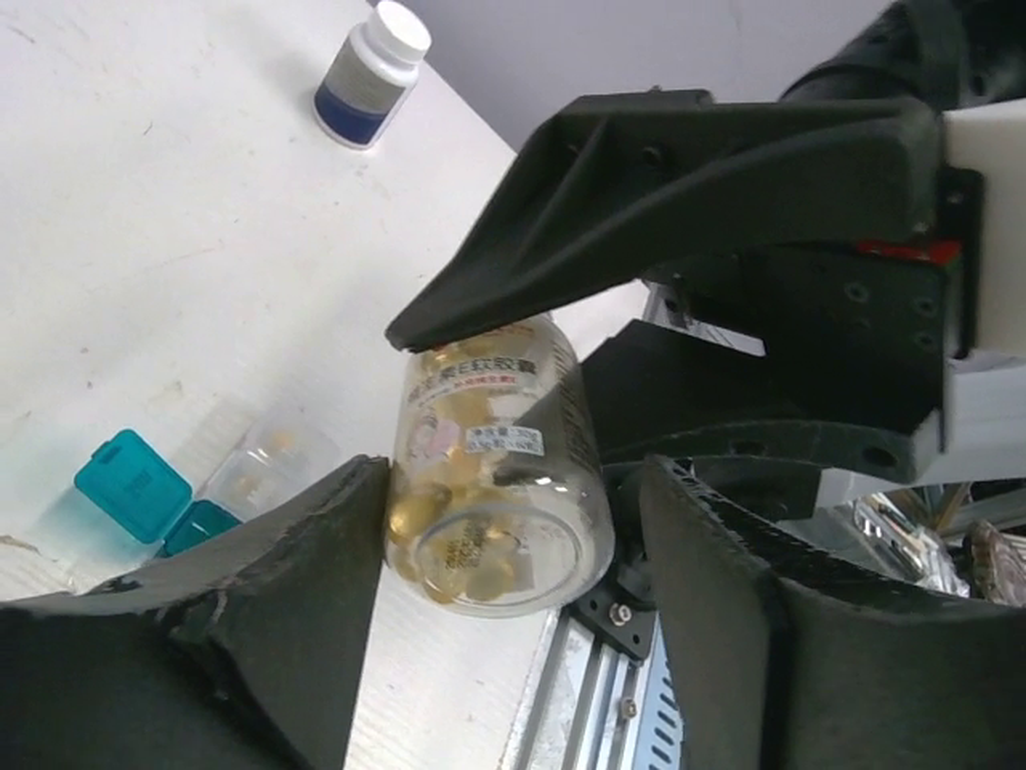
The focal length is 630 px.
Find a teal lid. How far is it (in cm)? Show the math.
Pixel: (125, 477)
Opposite edges: (96, 451), (175, 521)
Apparent span = sqrt((175 - 96)**2 + (521 - 451)**2) = 106 px
Physical span ~ 4.0 cm
Distance from the camera = focal length * physical span / apparent span = 630 * 4.0 / 106 = 23.8 cm
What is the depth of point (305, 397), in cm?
33.2
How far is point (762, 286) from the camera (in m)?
0.17
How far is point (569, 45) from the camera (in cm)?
55.7
